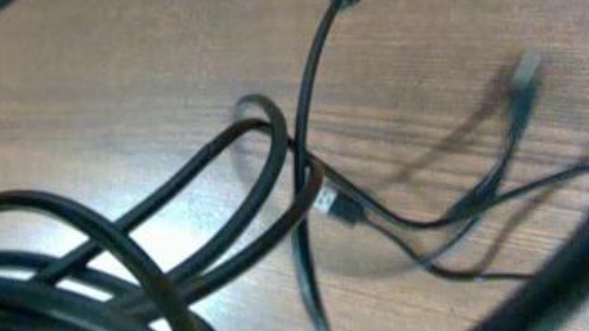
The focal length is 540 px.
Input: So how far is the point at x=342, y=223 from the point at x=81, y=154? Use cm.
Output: distance from the point at x=342, y=223 to the point at x=81, y=154 is roughly 20.0 cm
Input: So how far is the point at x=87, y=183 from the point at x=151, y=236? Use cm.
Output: distance from the point at x=87, y=183 to the point at x=151, y=236 is roughly 6.5 cm
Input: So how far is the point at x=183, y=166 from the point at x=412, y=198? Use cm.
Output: distance from the point at x=183, y=166 to the point at x=412, y=198 is roughly 13.8 cm
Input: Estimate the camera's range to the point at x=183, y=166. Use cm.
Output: In camera coordinates, the point at x=183, y=166 has a depth of 33.4 cm.
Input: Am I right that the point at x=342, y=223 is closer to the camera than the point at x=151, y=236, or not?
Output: Yep
